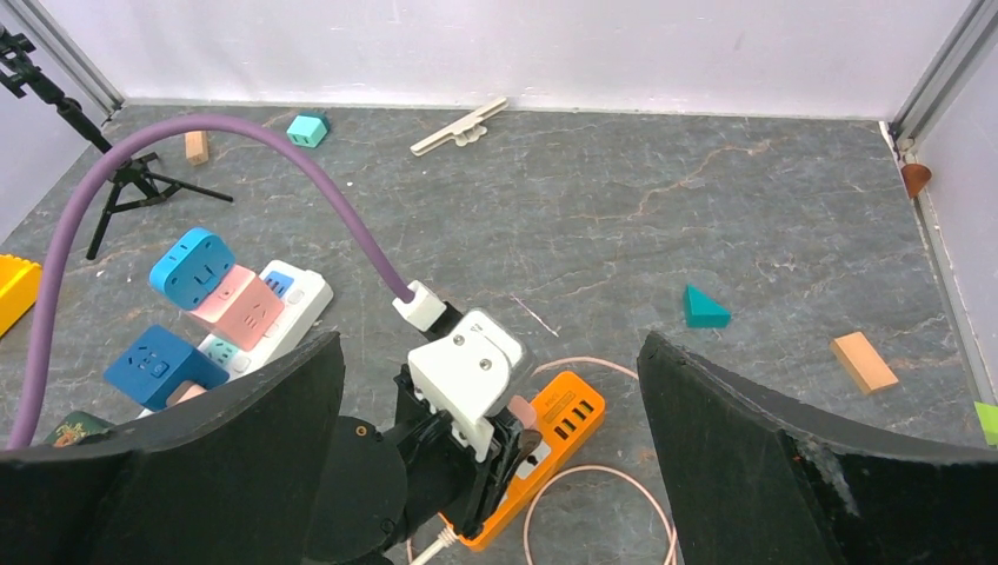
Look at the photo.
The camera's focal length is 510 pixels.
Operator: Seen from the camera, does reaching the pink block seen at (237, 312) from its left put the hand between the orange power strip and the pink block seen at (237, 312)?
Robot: No.
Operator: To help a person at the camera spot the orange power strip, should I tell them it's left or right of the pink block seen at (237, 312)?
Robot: Right.
